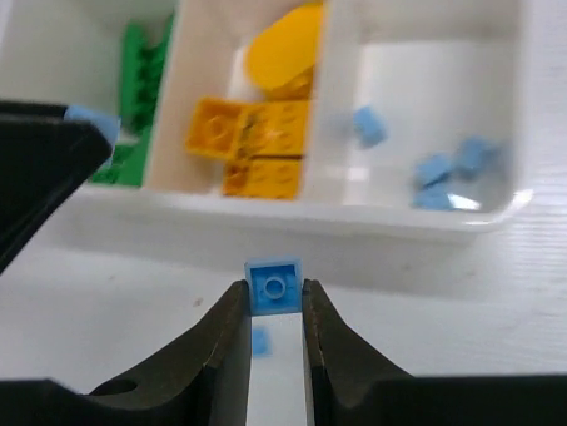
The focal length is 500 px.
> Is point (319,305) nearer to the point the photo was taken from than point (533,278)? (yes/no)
Yes.
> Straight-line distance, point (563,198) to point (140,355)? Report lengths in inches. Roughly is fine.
10 in.
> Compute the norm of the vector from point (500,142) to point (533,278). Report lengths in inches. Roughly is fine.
3 in.
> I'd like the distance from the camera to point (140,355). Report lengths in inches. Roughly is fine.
12 in.
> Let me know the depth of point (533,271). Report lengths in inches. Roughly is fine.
9 in.
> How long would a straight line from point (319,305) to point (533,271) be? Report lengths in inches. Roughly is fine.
7 in.
